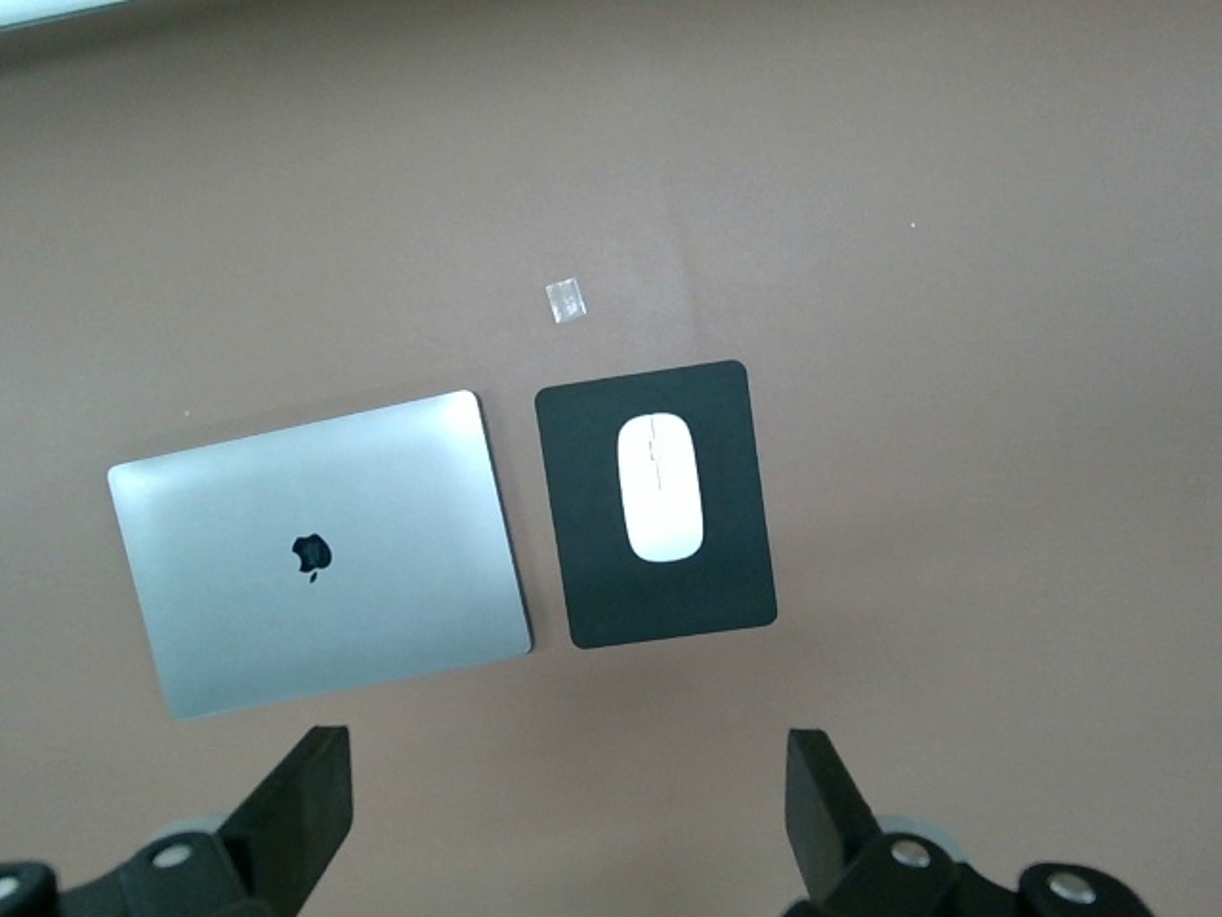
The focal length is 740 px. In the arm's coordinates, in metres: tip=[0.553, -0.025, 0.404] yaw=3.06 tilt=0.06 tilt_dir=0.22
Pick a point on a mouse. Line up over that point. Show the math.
Mouse: pixel (659, 478)
Where the gripper would land: (635, 491)
Offset right in the image ~ 0.018 m
Offset up in the image ~ 0.010 m
Image right, in the arm's axes = (cos(yaw), sin(yaw)) = (cos(3.06), sin(3.06)) = (-0.997, 0.082)
Image up, in the arm's axes = (-sin(yaw), cos(yaw)) = (-0.082, -0.997)
Move = offset right * image right + offset up * image up = 0.018 * (-0.997, 0.082) + 0.010 * (-0.082, -0.997) = (-0.019, -0.008) m
Goal = tip + move = (0.553, -0.025) + (-0.019, -0.008) = (0.534, -0.033) m
Length of the move = sqrt((-0.019)**2 + (-0.008)**2) = 0.021 m
Lined up to begin with (within 0.02 m)? 0.021 >= 0.02, so no
